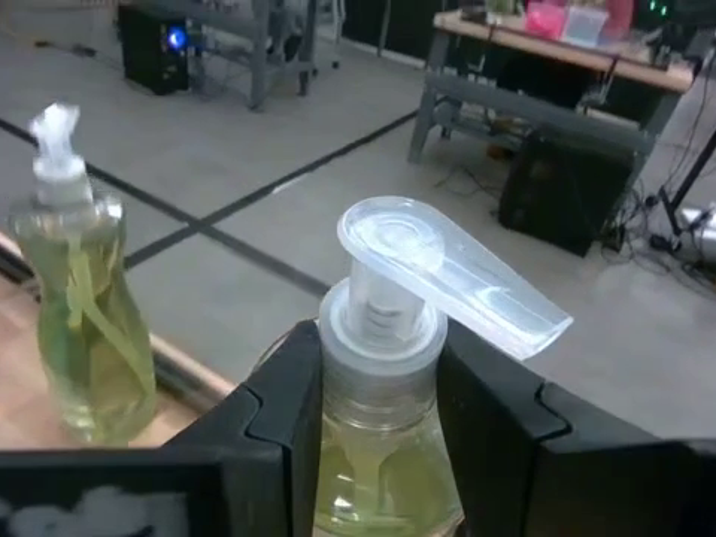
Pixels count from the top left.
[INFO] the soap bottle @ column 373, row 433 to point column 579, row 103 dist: 281 centimeters
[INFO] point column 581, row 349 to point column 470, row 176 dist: 140 centimeters
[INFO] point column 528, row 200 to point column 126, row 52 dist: 287 centimeters
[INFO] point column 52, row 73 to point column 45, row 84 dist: 22 centimeters
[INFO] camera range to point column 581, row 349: 187 centimeters
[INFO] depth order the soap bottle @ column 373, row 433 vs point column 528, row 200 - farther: point column 528, row 200
